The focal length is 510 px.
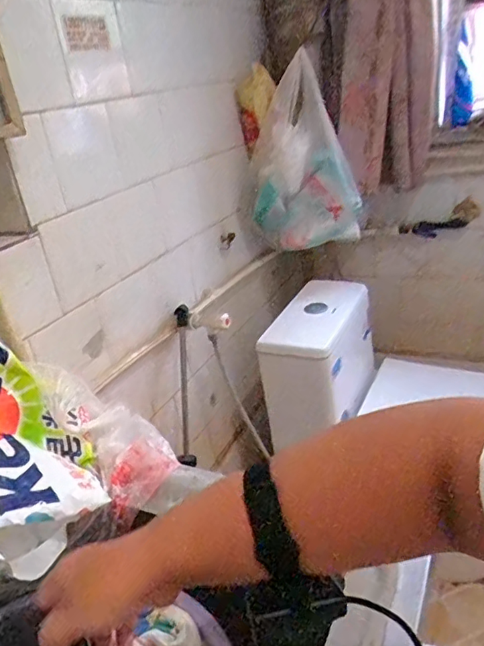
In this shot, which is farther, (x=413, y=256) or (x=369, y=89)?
(x=413, y=256)

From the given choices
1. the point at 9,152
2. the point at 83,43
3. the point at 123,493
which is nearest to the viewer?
the point at 123,493

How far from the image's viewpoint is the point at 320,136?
99.9 centimetres

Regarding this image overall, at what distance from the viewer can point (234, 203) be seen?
1181 millimetres

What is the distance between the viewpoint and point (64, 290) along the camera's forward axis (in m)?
0.796

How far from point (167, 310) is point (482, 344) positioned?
3.311 feet

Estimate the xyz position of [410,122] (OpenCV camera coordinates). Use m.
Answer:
(0.341, -0.405, 1.039)

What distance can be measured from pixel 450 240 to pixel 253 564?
3.666 ft

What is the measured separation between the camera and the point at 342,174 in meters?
1.024

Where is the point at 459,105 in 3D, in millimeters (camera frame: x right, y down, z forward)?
(422, -422, 995)

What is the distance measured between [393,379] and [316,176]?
52.3cm

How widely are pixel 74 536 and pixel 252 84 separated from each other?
0.875m

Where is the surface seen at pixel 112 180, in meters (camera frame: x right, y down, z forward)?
(-0.218, -0.239, 0.866)

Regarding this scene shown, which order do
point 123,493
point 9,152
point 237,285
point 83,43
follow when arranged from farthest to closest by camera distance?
point 237,285 > point 83,43 > point 9,152 > point 123,493

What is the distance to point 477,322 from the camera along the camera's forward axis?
148.2 cm

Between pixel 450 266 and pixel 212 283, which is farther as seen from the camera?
pixel 450 266

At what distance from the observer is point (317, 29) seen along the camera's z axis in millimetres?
1025

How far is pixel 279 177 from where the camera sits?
3.467ft

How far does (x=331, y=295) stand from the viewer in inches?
44.37

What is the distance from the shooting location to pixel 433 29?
860 mm

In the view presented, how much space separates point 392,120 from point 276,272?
17.06 inches

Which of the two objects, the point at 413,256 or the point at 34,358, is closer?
the point at 34,358

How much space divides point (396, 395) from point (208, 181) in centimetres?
66.9
